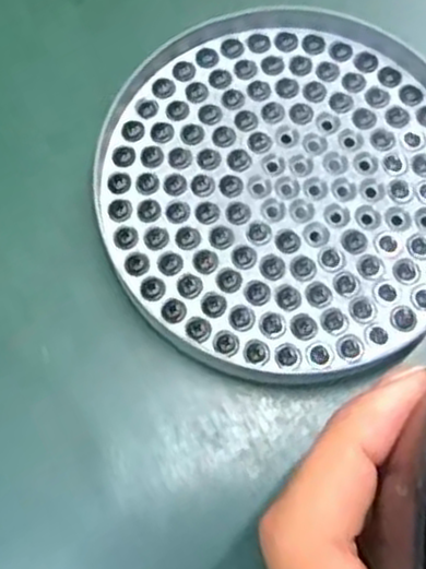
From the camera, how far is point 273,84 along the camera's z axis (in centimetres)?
26.1

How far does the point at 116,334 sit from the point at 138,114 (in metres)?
0.069

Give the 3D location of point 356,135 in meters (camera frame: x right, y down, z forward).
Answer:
(0.045, -0.046, 0.257)

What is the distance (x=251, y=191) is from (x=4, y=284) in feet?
0.266

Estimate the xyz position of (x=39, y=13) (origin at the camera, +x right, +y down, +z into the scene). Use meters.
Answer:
(-0.060, -0.093, 0.276)

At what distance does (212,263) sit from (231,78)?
0.062 meters

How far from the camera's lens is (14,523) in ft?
0.789

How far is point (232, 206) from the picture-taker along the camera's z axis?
249 mm

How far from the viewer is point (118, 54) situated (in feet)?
0.898

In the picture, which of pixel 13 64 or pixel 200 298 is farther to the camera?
pixel 13 64

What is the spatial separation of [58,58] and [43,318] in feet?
0.289

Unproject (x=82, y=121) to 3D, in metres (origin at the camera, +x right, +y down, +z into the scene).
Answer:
(-0.043, -0.053, 0.266)

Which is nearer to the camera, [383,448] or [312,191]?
[383,448]

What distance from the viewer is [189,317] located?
24.0 centimetres

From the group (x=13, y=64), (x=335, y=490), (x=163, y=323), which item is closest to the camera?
(x=335, y=490)

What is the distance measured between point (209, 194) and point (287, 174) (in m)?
0.025

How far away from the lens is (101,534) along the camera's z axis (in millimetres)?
240

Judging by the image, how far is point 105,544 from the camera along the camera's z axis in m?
0.239

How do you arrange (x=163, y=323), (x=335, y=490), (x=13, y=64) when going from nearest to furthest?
1. (x=335, y=490)
2. (x=163, y=323)
3. (x=13, y=64)

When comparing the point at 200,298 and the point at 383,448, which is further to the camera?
the point at 200,298

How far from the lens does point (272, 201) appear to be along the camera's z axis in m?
0.250

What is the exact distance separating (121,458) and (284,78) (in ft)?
0.415

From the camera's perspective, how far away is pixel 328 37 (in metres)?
0.265
